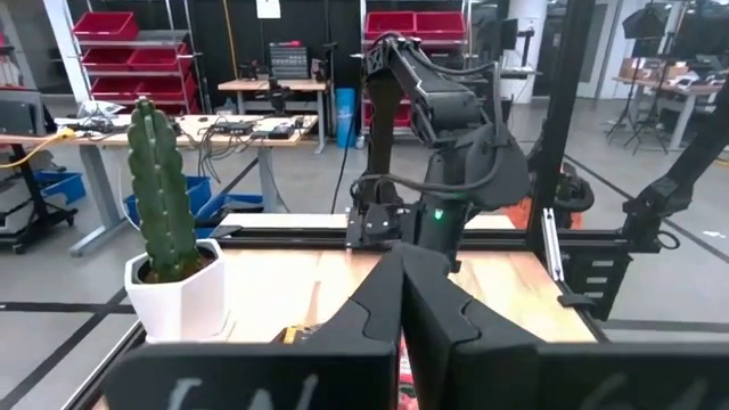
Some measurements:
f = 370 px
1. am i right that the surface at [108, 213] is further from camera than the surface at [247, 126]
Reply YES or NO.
YES.
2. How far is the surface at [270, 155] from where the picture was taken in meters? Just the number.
2.32
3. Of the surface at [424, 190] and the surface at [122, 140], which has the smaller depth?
surface at [424, 190]
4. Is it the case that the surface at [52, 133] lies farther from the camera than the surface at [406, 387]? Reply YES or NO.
YES.
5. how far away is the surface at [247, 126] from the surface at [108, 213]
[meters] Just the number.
1.34
